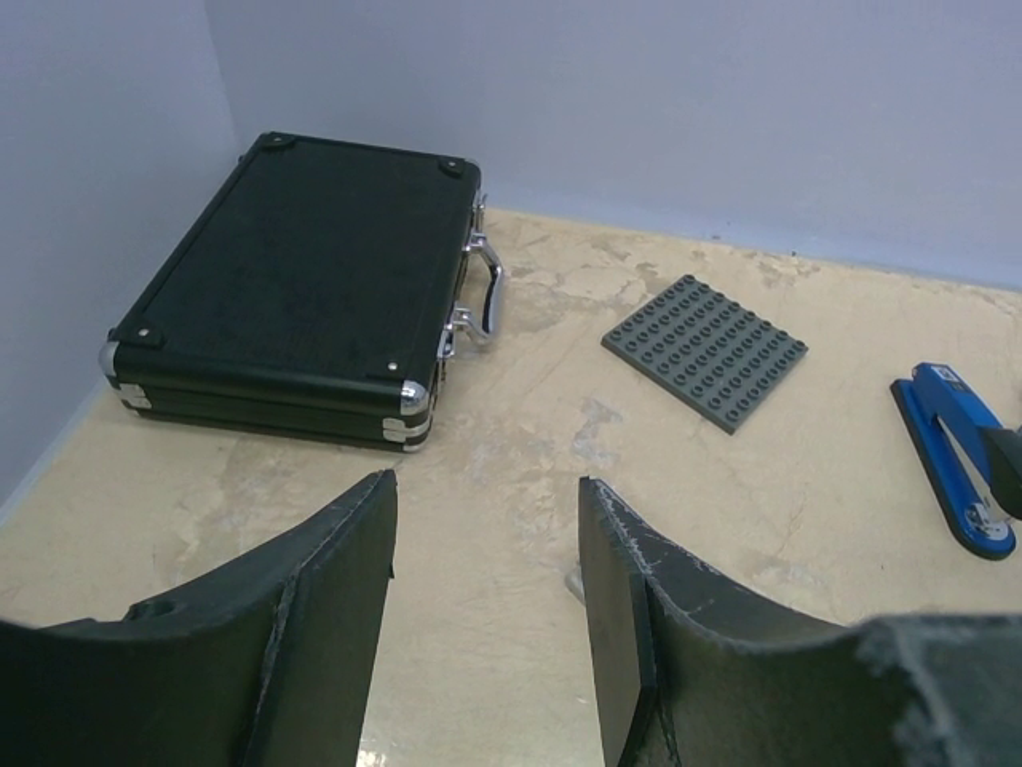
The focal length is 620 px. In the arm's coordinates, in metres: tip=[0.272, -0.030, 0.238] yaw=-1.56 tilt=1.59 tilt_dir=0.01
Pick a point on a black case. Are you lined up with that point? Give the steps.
Black case: pixel (304, 315)
Where the gripper would land, going straight down: (465, 738)
Offset right in the picture ≈ -0.121 m
Offset up in the picture ≈ 0.235 m
Picture right, in the arm's axes = (cos(yaw), sin(yaw)) = (cos(-1.56), sin(-1.56)) = (0.011, -1.000)
Picture up, in the arm's axes = (-sin(yaw), cos(yaw)) = (1.000, 0.011)
Move = offset right * picture right + offset up * picture up = -0.121 * (0.011, -1.000) + 0.235 * (1.000, 0.011) = (0.234, 0.124) m
Target = tip + move = (0.272, -0.030) + (0.234, 0.124) = (0.506, 0.094) m
Length of the move = sqrt(0.234^2 + 0.124^2) = 0.265 m
Lined up (within 0.02 m)? 0.265 >= 0.02, so no
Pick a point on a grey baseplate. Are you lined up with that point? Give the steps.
Grey baseplate: pixel (705, 347)
Where the gripper would land, going straight down: (465, 738)
Offset right in the picture ≈ 0.181 m
Offset up in the picture ≈ 0.289 m
Picture right, in the arm's axes = (cos(yaw), sin(yaw)) = (cos(-1.56), sin(-1.56)) = (0.011, -1.000)
Picture up, in the arm's axes = (-sin(yaw), cos(yaw)) = (1.000, 0.011)
Move = offset right * picture right + offset up * picture up = 0.181 * (0.011, -1.000) + 0.289 * (1.000, 0.011) = (0.291, -0.178) m
Target = tip + move = (0.272, -0.030) + (0.291, -0.178) = (0.563, -0.208) m
Length of the move = sqrt(0.291^2 + (-0.178)^2) = 0.341 m
Lined up (within 0.02 m)? 0.341 >= 0.02, so no
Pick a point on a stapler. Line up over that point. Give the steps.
Stapler: pixel (970, 456)
Where the gripper would land, going straight down: (465, 738)
Offset right in the picture ≈ 0.335 m
Offset up in the picture ≈ 0.167 m
Picture right, in the arm's axes = (cos(yaw), sin(yaw)) = (cos(-1.56), sin(-1.56)) = (0.011, -1.000)
Picture up, in the arm's axes = (-sin(yaw), cos(yaw)) = (1.000, 0.011)
Move = offset right * picture right + offset up * picture up = 0.335 * (0.011, -1.000) + 0.167 * (1.000, 0.011) = (0.171, -0.333) m
Target = tip + move = (0.272, -0.030) + (0.171, -0.333) = (0.443, -0.363) m
Length of the move = sqrt(0.171^2 + (-0.333)^2) = 0.374 m
Lined up already (within 0.02 m)? 0.374 >= 0.02, so no
